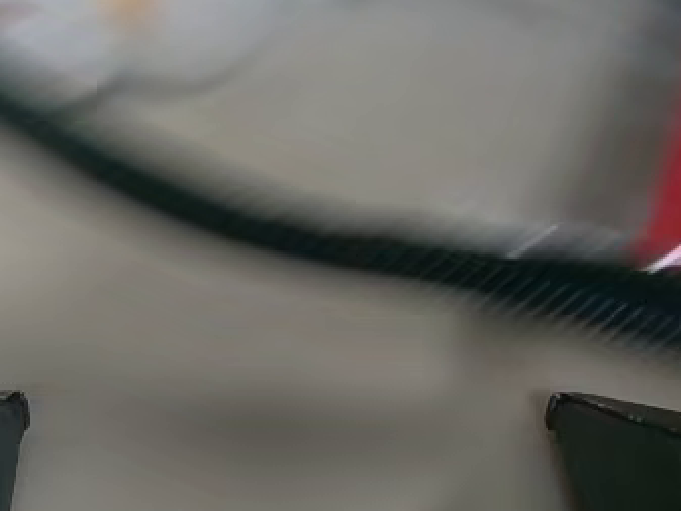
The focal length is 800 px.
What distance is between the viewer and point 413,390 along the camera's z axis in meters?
0.105

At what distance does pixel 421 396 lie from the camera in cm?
10.5

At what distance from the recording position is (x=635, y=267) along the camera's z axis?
0.096m

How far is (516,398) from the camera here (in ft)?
0.352

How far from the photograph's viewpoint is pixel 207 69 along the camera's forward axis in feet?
0.463

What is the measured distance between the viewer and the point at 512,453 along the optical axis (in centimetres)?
10.3
